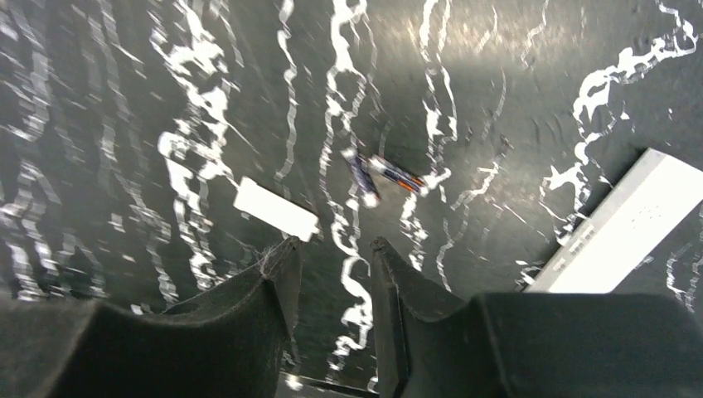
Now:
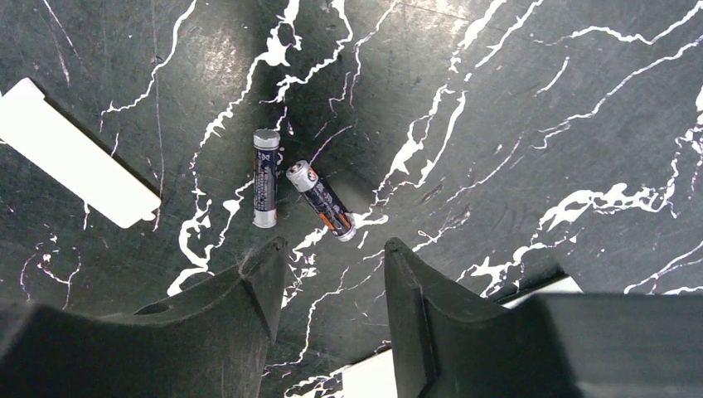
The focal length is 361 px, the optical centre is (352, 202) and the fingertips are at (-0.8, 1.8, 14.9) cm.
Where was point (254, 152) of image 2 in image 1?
[347, 163]
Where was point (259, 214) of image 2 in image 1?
[364, 198]
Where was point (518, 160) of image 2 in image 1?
[514, 84]
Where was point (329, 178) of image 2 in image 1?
[396, 160]
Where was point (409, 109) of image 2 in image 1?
[416, 93]
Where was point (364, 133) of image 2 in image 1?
[400, 122]
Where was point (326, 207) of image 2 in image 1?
[401, 177]
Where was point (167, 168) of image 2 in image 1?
[314, 196]
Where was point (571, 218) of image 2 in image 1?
[603, 100]
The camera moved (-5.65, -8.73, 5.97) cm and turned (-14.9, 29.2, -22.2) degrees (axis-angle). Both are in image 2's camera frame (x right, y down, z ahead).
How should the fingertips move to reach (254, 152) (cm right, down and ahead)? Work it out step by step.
In image 1: (347, 163)
Lens distortion: small
Corrected for the turn = (347, 163) rotated by (14.9, -29.2, 22.2) degrees = (181, 10)
Disparity in y = 10 - 152 = -142 px
Pixels from centre = 10 - 202 = -192 px
Depth = (focal length × move down - pixels from centre × move ahead) / disparity = (361 × (-8.73) - (-192) × 5.97) / (-142) = (-3151.53 - (-1146.24)) / (-142) = -2005.29 / (-142) = 14.1 cm
Right of the camera = (x - centre x) × depth / focal length = (254 - 352) × 14.1 / 361 = -3.8 cm
Down from the camera = (y - centre y) × depth / focal length = (152 - 202) × 14.1 / 361 = -2.0 cm
Offset = (right, down, depth) - fingertips = (-3.8, -2.0, 14.1) - (-0.8, 1.8, 14.9) = (-3.0, -3.8, -0.8) cm
Between the fingers? no
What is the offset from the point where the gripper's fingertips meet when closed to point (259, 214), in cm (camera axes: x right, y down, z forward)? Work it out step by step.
In image 1: (364, 198)
Lens distortion: small
Corrected for the turn = (364, 198) rotated by (14.9, -29.2, 22.2) degrees = (188, 61)
Disparity in y = 61 - 214 = -153 px
Pixels from centre = 61 - 202 = -141 px
Depth = (focal length × move down - pixels from centre × move ahead) / disparity = (361 × (-8.73) - (-141) × 5.97) / (-153) = (-3151.53 - (-841.77)) / (-153) = -2309.76 / (-153) = 15.1 cm
Right of the camera = (x - centre x) × depth / focal length = (259 - 352) × 15.1 / 361 = -3.9 cm
Down from the camera = (y - centre y) × depth / focal length = (214 - 202) × 15.1 / 361 = 0.5 cm
Offset = (right, down, depth) - fingertips = (-3.9, 0.5, 15.1) - (-0.8, 1.8, 14.9) = (-3.1, -1.3, 0.2) cm
Between the fingers? maybe
